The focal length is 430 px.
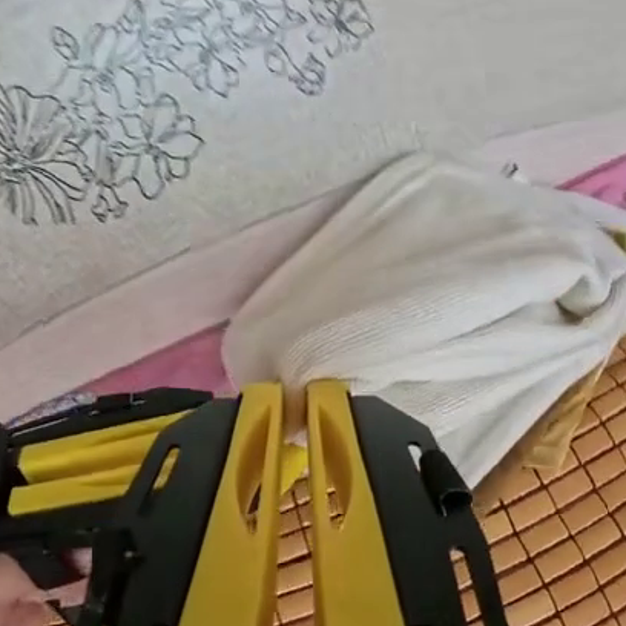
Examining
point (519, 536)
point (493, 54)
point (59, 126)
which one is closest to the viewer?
point (519, 536)

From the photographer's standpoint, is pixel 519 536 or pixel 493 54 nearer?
pixel 519 536

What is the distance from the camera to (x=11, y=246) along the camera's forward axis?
39.1 cm

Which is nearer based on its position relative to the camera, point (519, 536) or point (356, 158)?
point (519, 536)

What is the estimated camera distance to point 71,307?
450 mm

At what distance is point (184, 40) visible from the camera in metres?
0.350

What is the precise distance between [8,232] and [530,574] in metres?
0.566

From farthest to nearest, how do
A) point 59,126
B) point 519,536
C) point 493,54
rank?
1. point 493,54
2. point 59,126
3. point 519,536

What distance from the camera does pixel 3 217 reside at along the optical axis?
0.374 m

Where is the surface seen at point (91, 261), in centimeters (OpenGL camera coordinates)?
(-23.6, 6.1, -42.9)

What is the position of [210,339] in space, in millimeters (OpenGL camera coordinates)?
(-120, -30, -499)

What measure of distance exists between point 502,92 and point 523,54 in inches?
2.28

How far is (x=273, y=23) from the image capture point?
0.364m

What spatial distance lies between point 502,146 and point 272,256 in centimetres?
30.7

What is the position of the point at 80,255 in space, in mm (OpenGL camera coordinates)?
(-245, 68, -421)

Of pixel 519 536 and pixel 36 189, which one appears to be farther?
pixel 36 189

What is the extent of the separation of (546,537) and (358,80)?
0.441 m

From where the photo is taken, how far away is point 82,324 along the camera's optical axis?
0.465 m

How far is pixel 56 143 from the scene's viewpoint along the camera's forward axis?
1.177 feet

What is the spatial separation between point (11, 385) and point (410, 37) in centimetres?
62.3

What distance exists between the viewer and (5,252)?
1.287 feet

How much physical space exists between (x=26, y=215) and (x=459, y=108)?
472 millimetres

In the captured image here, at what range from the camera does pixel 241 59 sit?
1.223 ft
